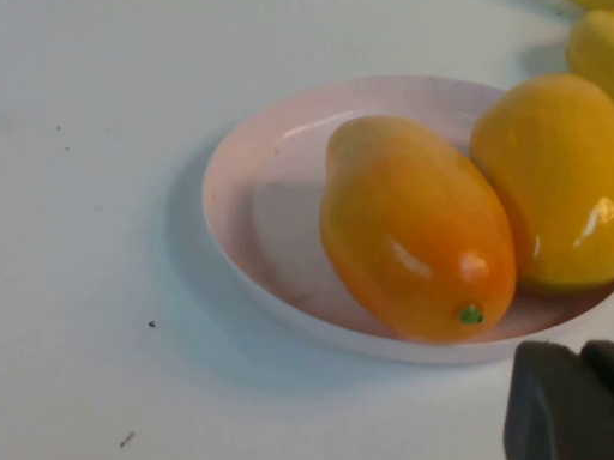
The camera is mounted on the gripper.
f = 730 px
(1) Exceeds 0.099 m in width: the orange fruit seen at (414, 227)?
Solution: Nope.
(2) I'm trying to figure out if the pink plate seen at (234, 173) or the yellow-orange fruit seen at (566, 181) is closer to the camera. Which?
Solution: The yellow-orange fruit.
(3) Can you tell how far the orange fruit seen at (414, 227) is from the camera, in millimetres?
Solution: 233 mm.
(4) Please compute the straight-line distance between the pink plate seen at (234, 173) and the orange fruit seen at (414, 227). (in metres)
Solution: 0.127 m.
